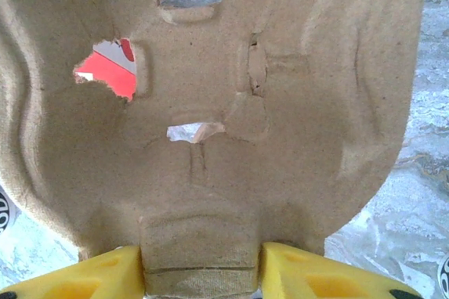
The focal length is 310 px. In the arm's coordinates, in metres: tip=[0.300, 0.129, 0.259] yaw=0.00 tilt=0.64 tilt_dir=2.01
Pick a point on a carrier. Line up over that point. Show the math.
Carrier: pixel (198, 111)
Where the gripper would land: (202, 258)
Gap right in the image ≈ -0.005 m
Gap up in the image ≈ 0.050 m
Image right, in the arm's axes = (cos(yaw), sin(yaw)) = (cos(0.00), sin(0.00)) = (1.000, 0.000)
Image up, in the arm's axes = (-sin(yaw), cos(yaw)) = (0.000, 1.000)
Move = gap right × image right + gap up × image up = -0.005 × (1.000, 0.000) + 0.050 × (0.000, 1.000) = (-0.005, 0.050) m
Target = tip + move = (0.300, 0.129) + (-0.005, 0.050) = (0.295, 0.179) m
Distance to move = √((-0.005)² + 0.050²) = 0.050 m
Lined up to begin with (within 0.02 m)? 0.050 ≥ 0.02, so no
